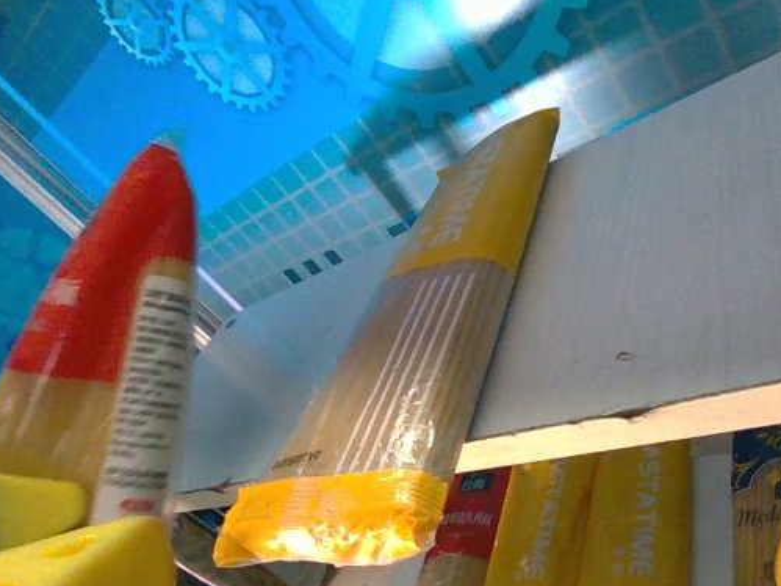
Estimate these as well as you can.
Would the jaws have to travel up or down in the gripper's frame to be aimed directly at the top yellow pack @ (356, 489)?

down

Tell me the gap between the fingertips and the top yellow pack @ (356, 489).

0.10 m

